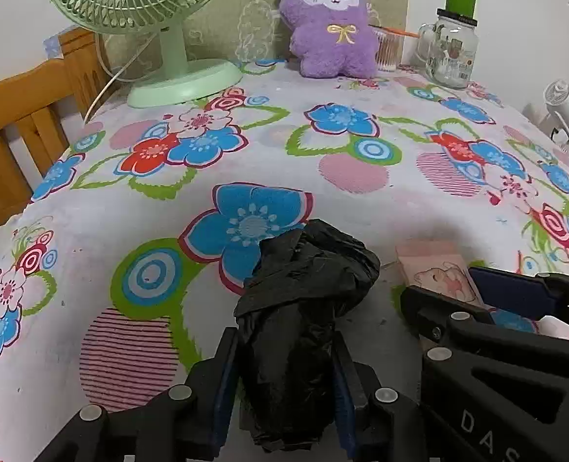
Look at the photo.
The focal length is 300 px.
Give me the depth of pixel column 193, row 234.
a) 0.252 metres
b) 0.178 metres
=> b)
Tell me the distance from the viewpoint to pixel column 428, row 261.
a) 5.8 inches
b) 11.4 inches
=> a)
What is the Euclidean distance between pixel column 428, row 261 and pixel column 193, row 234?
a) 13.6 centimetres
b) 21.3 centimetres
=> a)
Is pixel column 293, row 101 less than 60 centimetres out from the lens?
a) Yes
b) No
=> a)
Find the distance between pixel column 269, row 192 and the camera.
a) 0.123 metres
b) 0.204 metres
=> b)
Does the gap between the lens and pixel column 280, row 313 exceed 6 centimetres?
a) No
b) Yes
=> b)
